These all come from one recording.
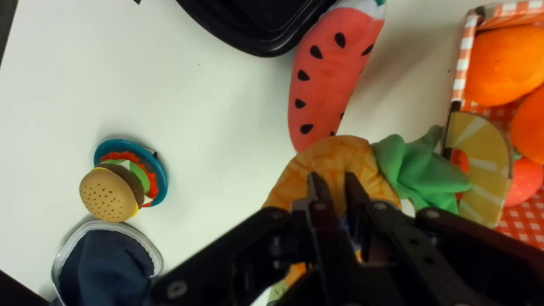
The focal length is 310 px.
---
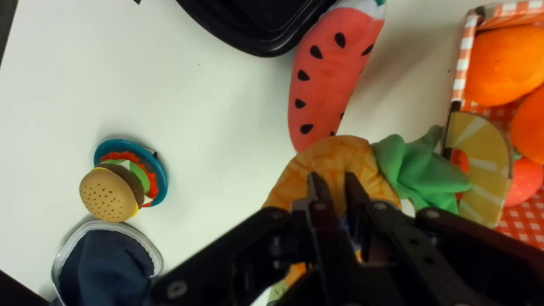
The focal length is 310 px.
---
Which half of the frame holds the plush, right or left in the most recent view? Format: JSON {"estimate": "right"}
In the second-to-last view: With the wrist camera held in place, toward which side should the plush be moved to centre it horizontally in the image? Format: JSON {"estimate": "left"}
